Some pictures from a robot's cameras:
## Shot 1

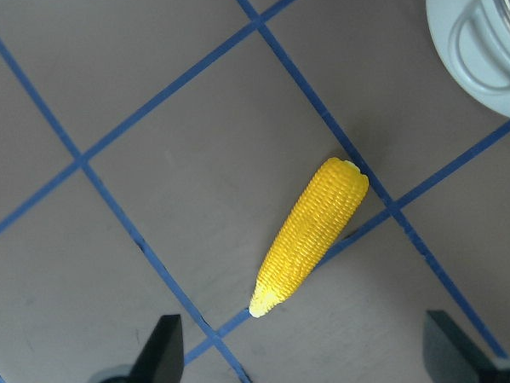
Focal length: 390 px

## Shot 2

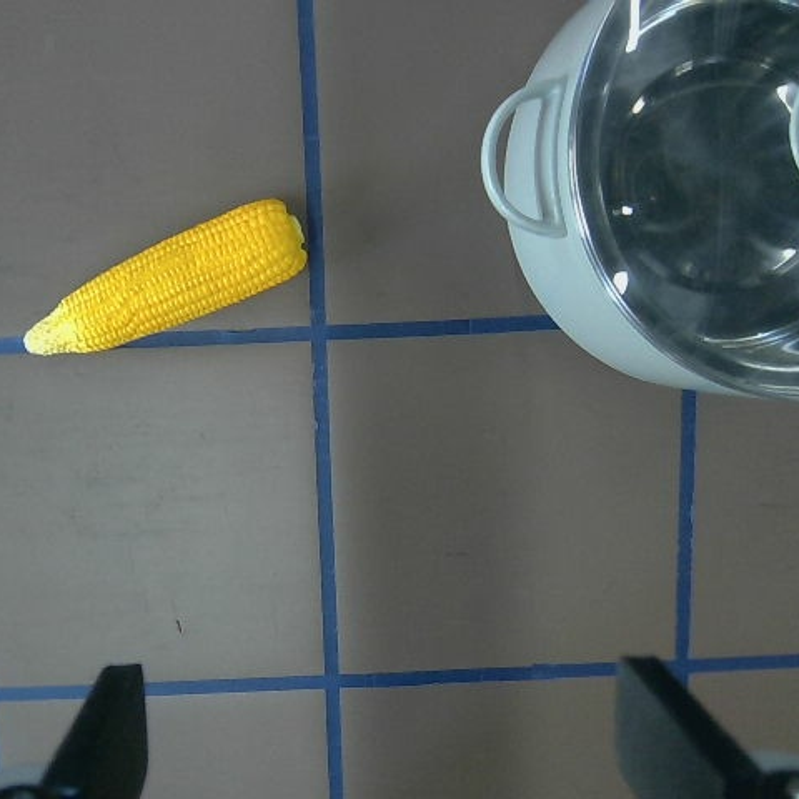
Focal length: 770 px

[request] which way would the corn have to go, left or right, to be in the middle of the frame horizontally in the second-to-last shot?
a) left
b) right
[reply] a) left
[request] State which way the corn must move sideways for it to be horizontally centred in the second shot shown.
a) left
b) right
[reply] b) right
